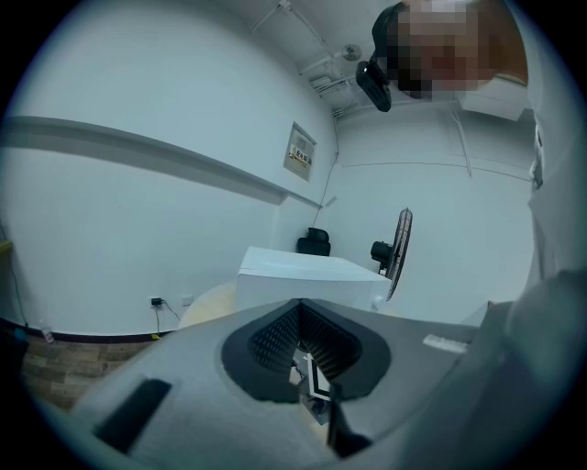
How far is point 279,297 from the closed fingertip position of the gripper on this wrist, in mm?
204

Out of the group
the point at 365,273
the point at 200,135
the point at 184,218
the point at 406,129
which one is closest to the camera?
the point at 365,273

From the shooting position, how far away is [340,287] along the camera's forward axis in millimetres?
328

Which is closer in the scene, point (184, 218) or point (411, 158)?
point (184, 218)

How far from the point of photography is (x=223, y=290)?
1.981ft

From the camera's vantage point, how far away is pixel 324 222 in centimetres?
192.0

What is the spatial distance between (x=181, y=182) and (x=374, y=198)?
6.342 feet

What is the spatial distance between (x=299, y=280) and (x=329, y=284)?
79 mm

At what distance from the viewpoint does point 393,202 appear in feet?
4.61

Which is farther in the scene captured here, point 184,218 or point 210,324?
point 184,218

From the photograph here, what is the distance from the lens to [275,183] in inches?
48.58

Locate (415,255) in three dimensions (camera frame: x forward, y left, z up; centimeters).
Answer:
(121.3, -127.0, -25.2)

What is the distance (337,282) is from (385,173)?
1737mm

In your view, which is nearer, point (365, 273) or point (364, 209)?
point (365, 273)

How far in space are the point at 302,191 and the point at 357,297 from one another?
135.0 centimetres

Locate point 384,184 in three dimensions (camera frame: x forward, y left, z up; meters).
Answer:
(1.478, -1.059, 0.577)

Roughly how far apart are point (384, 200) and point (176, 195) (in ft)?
6.63

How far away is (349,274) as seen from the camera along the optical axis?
1.304ft

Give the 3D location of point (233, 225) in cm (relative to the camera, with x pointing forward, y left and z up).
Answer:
(115.1, 56.5, 6.1)

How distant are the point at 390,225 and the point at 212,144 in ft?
6.06

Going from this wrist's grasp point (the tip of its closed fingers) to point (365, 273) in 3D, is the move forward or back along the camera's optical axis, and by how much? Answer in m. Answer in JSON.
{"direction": "forward", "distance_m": 0.325}

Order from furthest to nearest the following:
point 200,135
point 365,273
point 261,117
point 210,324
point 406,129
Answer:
point 406,129
point 261,117
point 200,135
point 365,273
point 210,324

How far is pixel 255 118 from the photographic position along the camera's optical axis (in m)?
0.94

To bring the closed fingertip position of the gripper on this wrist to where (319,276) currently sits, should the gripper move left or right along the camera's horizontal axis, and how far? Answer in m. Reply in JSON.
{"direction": "right", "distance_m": 0.046}

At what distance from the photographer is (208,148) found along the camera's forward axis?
758 mm

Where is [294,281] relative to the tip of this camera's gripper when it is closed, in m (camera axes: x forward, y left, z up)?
(0.182, 0.014, -0.054)

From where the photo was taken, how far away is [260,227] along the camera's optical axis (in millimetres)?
1363
